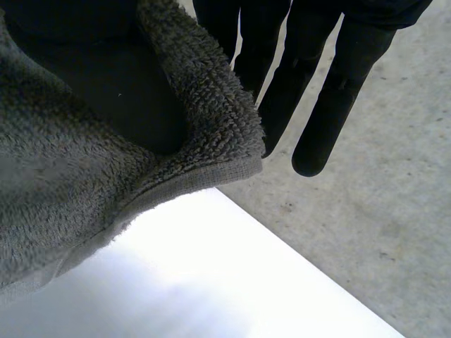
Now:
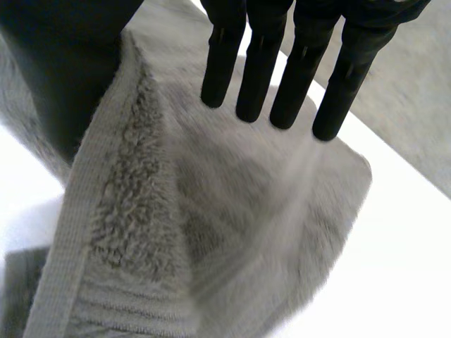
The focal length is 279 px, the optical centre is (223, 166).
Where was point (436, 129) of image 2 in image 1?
[356, 254]
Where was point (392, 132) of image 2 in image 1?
[321, 258]
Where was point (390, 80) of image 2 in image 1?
[309, 212]
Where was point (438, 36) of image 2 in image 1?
[337, 177]
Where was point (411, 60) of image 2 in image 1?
[321, 195]
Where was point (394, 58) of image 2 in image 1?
[308, 193]
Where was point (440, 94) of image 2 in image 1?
[350, 224]
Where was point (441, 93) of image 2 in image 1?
[351, 223]
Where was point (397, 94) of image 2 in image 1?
[317, 224]
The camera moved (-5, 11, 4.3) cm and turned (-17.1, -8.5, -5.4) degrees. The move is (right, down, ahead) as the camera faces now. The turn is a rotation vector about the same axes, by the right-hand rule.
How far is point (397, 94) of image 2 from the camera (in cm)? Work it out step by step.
Same point in image 1: (317, 224)
Lens distortion: small
Corrected for the turn = (317, 224) rotated by (17.1, 8.5, 5.4) degrees = (361, 152)
Shift in y = 152 - 94 = 58 px
Pixels from centre = 152 - 166 = -14 px
Depth = (focal length × move down - pixels from centre × move ahead) / shift = (279 × 11 - (-14) × 4.3) / 58 = (3069 - (-60.2)) / 58 = 3129.2 / 58 = 54.0 cm
